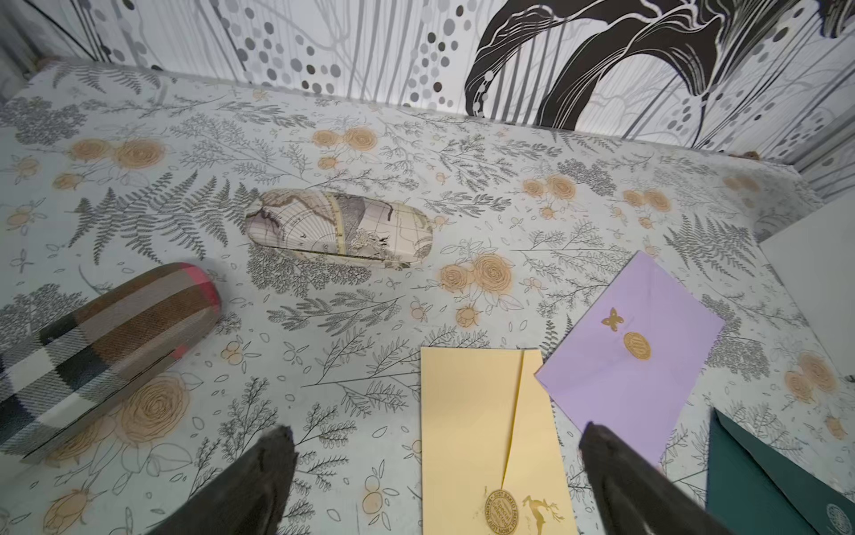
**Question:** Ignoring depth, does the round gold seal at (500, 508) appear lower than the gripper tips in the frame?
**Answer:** yes

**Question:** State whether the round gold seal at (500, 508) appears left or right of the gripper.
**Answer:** right

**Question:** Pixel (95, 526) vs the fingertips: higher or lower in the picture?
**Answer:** lower

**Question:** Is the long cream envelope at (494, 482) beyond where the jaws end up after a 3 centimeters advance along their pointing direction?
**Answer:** yes

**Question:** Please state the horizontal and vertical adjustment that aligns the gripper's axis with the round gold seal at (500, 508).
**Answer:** right by 1.8 inches; down by 5.7 inches

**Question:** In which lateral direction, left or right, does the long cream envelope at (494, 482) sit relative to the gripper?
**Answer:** right

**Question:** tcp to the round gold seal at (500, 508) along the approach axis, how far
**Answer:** 2.1 inches

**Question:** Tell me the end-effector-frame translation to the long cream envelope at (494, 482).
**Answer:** right by 1.7 inches; down by 5.4 inches; forward by 2.6 inches

